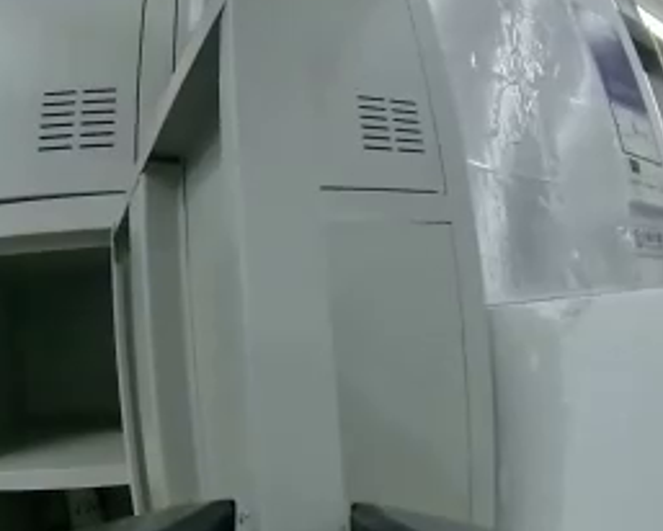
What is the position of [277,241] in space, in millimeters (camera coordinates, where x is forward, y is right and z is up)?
(96, -13, 6)

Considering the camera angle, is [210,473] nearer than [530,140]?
Yes

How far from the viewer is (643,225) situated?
47.32 inches

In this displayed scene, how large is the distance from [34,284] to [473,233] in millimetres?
666

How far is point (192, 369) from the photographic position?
0.16 metres

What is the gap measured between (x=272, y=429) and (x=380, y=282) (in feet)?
0.89

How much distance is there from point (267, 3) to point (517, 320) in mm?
366

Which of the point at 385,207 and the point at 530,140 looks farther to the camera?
the point at 530,140

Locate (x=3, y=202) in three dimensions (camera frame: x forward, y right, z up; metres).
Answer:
(0.264, -0.270, 0.061)

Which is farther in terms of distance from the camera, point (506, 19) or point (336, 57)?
point (506, 19)

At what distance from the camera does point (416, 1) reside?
439 mm

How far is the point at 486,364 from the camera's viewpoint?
1.222 ft

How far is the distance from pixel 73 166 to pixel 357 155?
0.25 m

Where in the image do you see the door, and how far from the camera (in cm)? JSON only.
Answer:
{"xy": [251, 315], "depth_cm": 9.0}

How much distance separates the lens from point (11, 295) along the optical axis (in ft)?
1.76

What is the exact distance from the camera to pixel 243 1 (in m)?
0.11

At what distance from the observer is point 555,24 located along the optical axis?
2.163 ft

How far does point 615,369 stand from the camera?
362 mm
